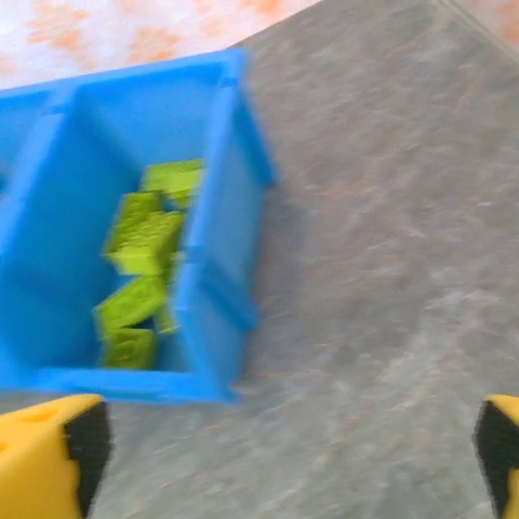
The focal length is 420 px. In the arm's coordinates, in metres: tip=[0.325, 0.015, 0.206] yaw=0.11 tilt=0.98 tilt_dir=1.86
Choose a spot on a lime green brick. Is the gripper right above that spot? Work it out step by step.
Lime green brick: at (130, 346)
Spot straight below the gripper: (374, 460)
Error right in the image: about -0.170 m
Error up in the image: about 0.078 m
Image right, in the arm's axes = (cos(yaw), sin(yaw)) = (cos(0.11), sin(0.11)) = (0.994, 0.110)
Image up, in the arm's axes = (-sin(yaw), cos(yaw)) = (-0.110, 0.994)
Move = error right * image right + error up * image up = -0.170 * (0.994, 0.110) + 0.078 * (-0.110, 0.994) = (-0.178, 0.059) m
Goal = tip + move = (0.325, 0.015) + (-0.178, 0.059) = (0.147, 0.074) m
Distance to move = sqrt((-0.178)^2 + 0.059^2) = 0.188 m
Lined up (within 0.02 m)? 0.188 >= 0.02, so no
